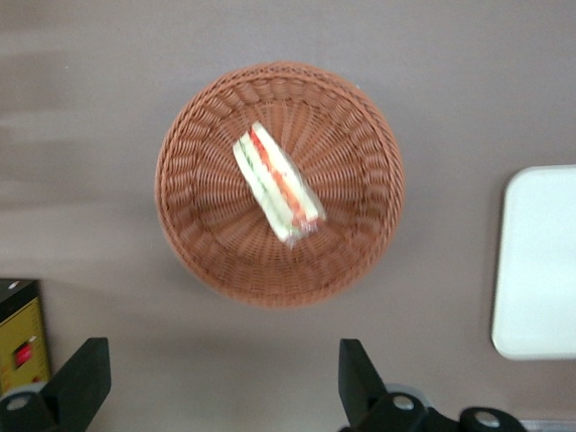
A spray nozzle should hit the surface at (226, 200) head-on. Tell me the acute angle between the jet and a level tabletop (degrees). 88
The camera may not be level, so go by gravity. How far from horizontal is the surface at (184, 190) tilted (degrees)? 59
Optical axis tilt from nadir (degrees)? 13
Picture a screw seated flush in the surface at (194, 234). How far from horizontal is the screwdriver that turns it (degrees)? 32
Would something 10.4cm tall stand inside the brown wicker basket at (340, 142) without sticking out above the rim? no
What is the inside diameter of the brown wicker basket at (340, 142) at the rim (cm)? 27.2
